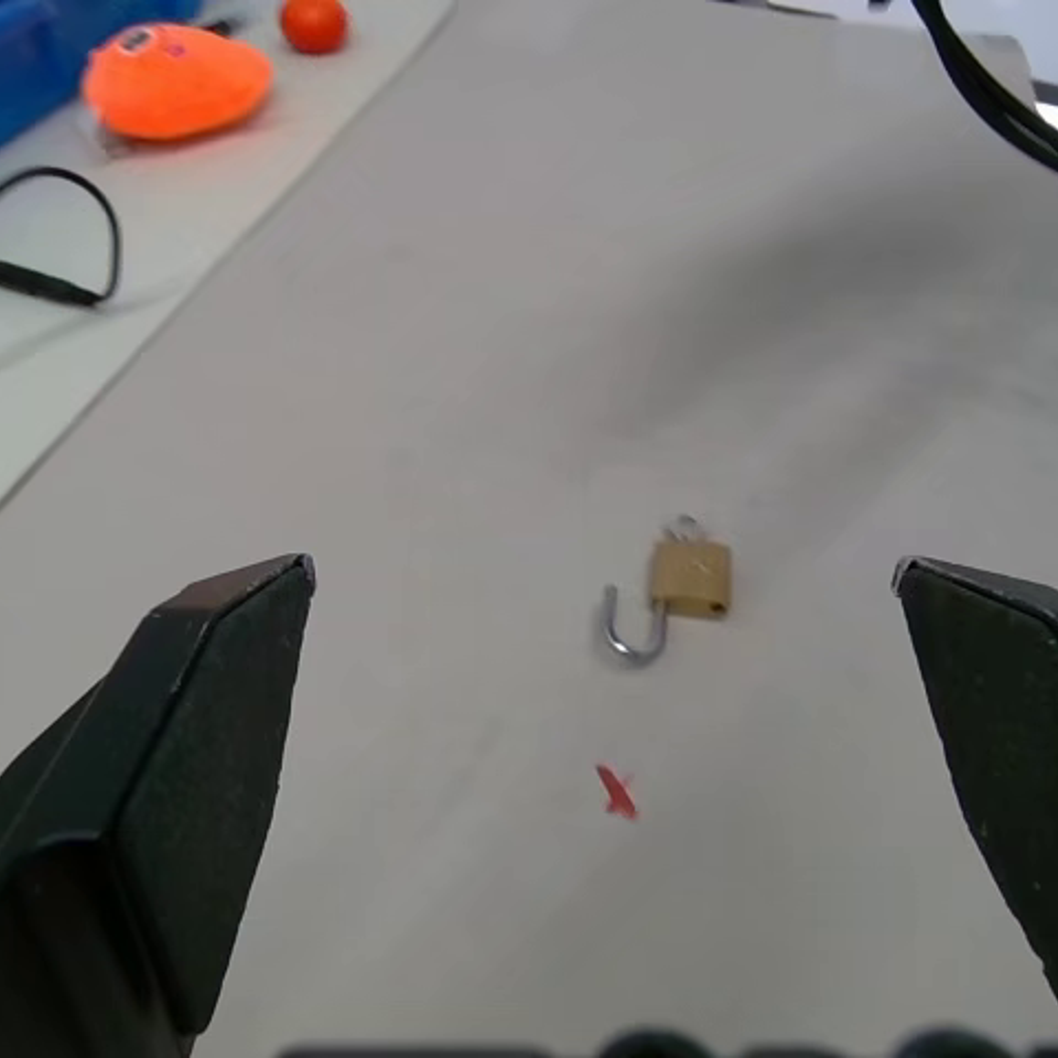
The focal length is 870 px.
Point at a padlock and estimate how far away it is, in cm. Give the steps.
Pixel: (688, 563)
Edges: (651, 568), (730, 568)
Size in the image = 730 - 651 = 79 px
True size ≈ 2.4 cm
Depth = focal length * true size / size in the image = 870 * 2.4 / 79 = 26.4 cm
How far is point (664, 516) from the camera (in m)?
0.28
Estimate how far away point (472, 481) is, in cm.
29.5
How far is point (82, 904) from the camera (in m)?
0.06
